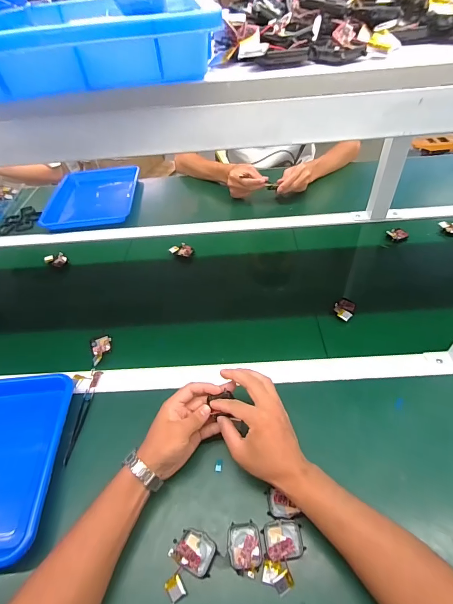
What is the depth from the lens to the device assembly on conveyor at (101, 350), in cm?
60.7
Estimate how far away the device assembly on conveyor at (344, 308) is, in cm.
63.3
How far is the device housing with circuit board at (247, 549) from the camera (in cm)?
39.4
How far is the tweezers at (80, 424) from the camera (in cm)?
51.6
